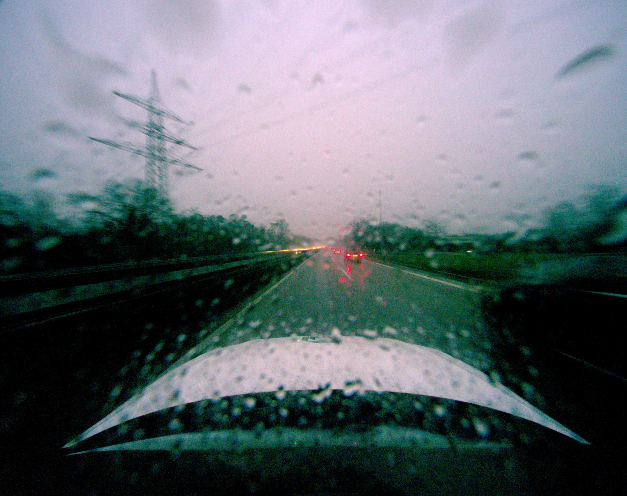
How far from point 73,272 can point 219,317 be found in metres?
2.60

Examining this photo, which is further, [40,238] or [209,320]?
[40,238]

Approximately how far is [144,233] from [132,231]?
299 centimetres

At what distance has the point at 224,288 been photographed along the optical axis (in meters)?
8.64

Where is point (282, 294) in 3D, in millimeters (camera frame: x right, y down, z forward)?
(-1158, 1544, 7678)

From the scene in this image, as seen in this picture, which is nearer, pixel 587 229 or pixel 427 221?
pixel 427 221

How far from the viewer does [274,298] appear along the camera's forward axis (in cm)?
716

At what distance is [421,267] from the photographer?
14.1 metres

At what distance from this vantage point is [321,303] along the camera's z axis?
631 cm

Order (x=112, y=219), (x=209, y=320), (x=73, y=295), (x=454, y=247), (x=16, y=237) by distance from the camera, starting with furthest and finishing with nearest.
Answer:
1. (x=112, y=219)
2. (x=16, y=237)
3. (x=454, y=247)
4. (x=209, y=320)
5. (x=73, y=295)

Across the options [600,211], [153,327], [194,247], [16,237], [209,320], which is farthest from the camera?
[194,247]

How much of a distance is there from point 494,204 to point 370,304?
1136cm

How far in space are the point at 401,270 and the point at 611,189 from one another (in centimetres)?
4215

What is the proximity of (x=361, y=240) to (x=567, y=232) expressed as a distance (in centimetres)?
4031

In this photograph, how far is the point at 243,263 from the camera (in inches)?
443

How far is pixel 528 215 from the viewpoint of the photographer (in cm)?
1223

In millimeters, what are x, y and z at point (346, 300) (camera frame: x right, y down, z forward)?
(808, 1542, 6748)

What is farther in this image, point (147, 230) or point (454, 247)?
point (147, 230)

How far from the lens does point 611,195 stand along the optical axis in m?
33.8

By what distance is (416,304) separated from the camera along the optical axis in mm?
6216

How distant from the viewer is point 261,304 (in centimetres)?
638

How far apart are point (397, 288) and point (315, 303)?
12.5 ft

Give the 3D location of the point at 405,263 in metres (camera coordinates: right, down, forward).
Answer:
(7.13, 1.36, 19.04)
